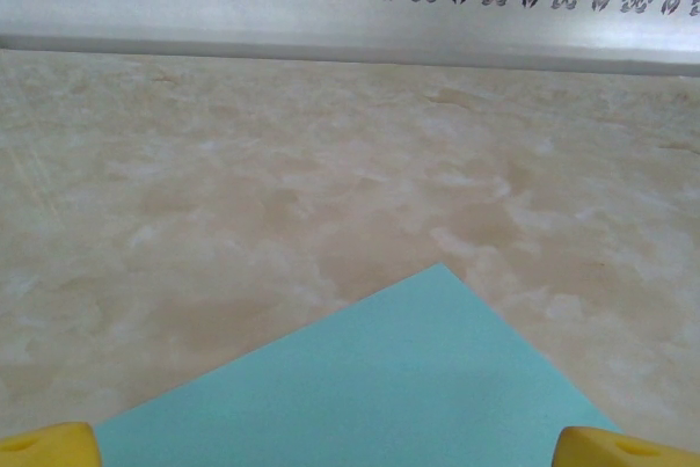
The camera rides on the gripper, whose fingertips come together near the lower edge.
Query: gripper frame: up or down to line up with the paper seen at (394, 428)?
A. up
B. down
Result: B
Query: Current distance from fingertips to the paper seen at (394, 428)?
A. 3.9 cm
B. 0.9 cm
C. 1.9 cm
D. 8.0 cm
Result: D
